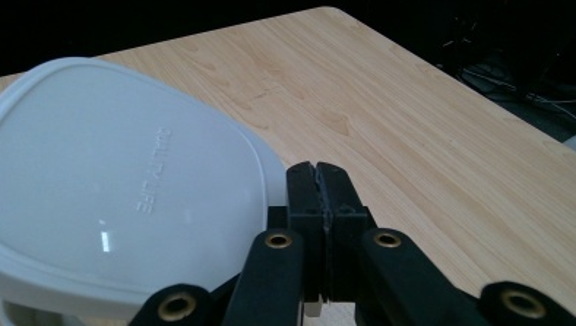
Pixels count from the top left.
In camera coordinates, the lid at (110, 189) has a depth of 0.088 metres.
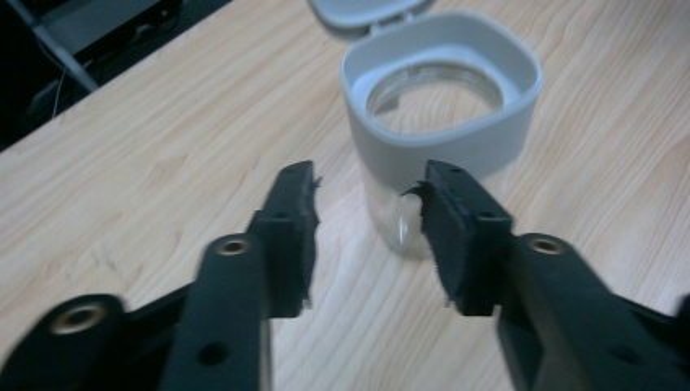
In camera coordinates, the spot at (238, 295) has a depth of 0.062 metres.
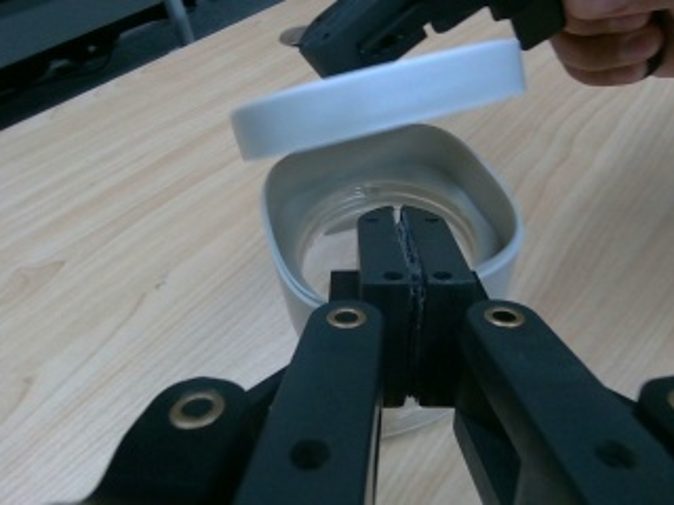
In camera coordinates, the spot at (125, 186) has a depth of 0.327 metres.
